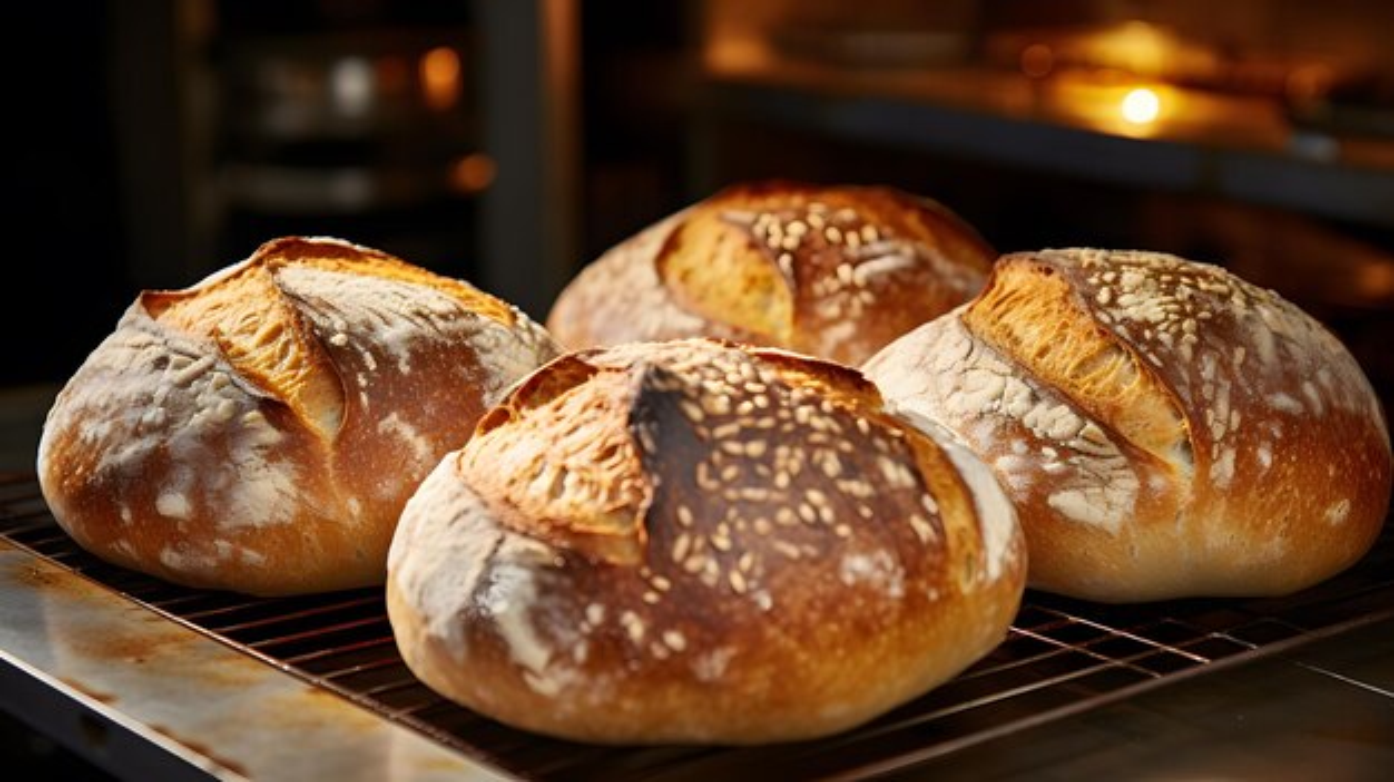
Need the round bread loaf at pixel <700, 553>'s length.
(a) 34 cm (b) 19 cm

b

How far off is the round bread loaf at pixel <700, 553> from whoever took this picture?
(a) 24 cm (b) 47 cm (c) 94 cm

c

